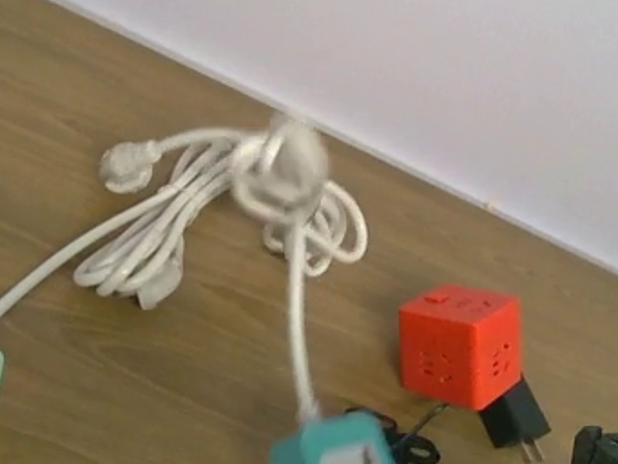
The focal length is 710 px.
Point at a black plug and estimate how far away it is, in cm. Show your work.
Pixel: (513, 417)
Edge pixels: (492, 440), (542, 414)
Apparent span = √((542 − 492)² + (440 − 414)²) = 56 px
Physical span ≈ 3.9 cm
Depth = focal length × physical span ÷ apparent span = 710 × 3.9 ÷ 56 = 49.4 cm
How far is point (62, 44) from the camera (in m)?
0.553
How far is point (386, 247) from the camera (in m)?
0.572
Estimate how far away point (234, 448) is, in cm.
40.3
